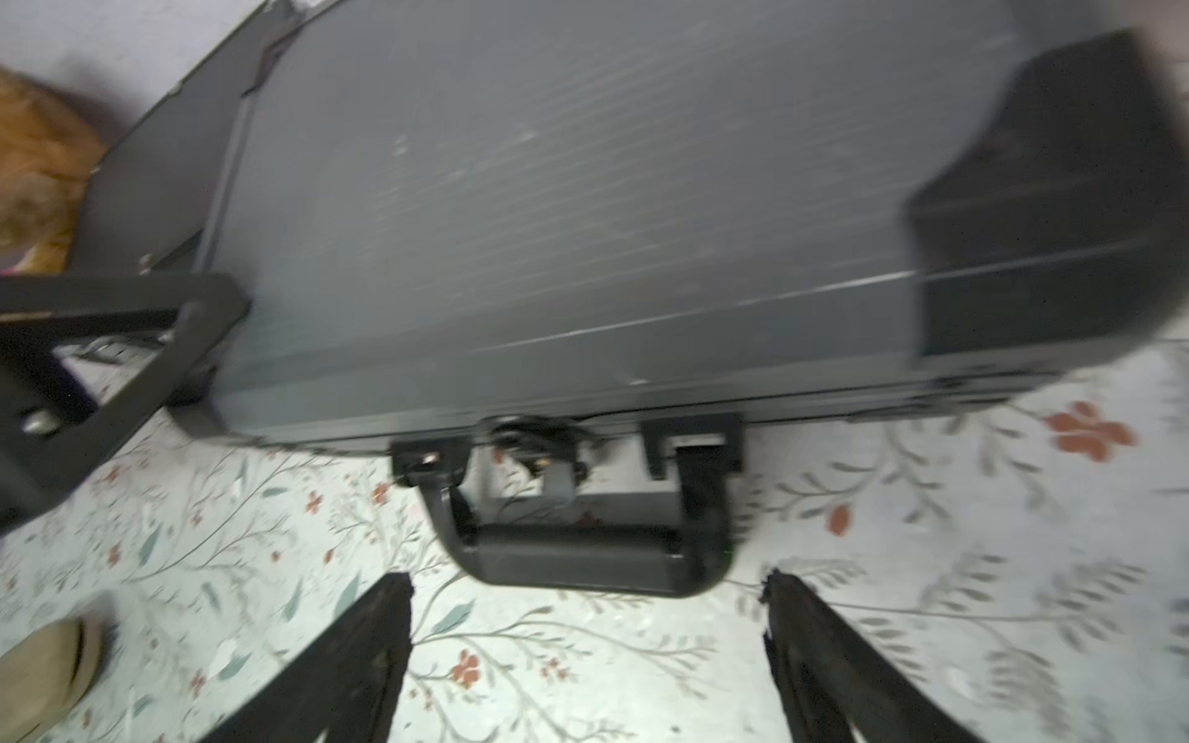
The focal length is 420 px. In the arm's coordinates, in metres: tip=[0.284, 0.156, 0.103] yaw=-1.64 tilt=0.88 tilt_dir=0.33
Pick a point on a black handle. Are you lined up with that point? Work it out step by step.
Black handle: at (666, 561)
Spot straight below the gripper: (669, 569)
Error right in the image: about -0.001 m
Error up in the image: about 0.002 m
Image right, in the arm's axes = (cos(yaw), sin(yaw)) = (cos(-1.64), sin(-1.64)) = (-0.069, -0.998)
Image up, in the arm's axes = (-sin(yaw), cos(yaw)) = (0.998, -0.069)
Move = error right * image right + error up * image up = -0.001 * (-0.069, -0.998) + 0.002 * (0.998, -0.069) = (0.002, 0.001) m
New position = tip + move = (0.284, 0.156) + (0.002, 0.001) = (0.286, 0.157) m
Distance to move = sqrt(0.002^2 + 0.001^2) = 0.002 m
Lined up (within 0.02 m)? 0.002 < 0.02, so yes
